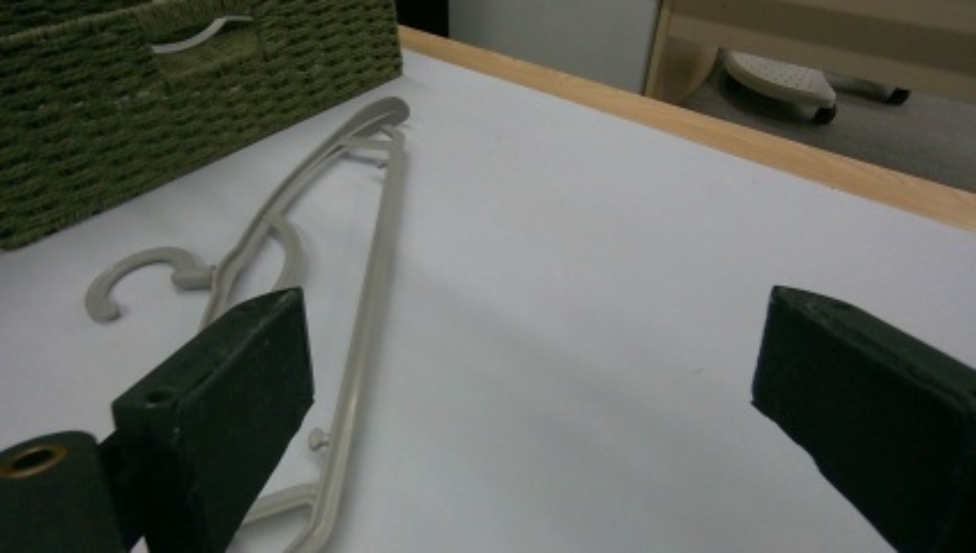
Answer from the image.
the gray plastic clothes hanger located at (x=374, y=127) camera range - 44.1 cm.
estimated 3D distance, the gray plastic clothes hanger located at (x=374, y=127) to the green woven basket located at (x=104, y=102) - 19.3 cm.
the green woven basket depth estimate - 34.7 cm.
